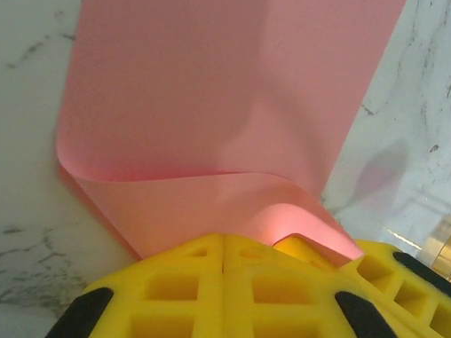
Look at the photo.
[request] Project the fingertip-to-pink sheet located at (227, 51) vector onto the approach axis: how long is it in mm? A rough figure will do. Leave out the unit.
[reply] 6
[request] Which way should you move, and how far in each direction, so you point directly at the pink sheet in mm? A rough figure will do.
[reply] 1 right; 54 up
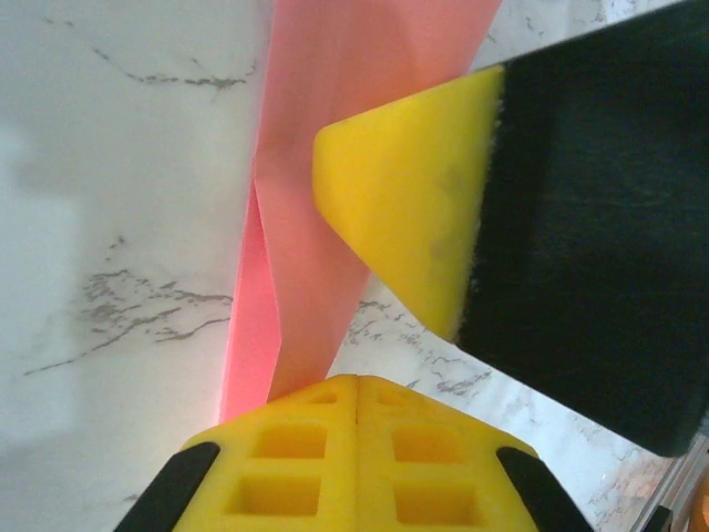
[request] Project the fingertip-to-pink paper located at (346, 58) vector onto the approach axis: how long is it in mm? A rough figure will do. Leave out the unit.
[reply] 28
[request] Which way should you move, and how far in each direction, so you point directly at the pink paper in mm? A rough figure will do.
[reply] 3 left; 66 up
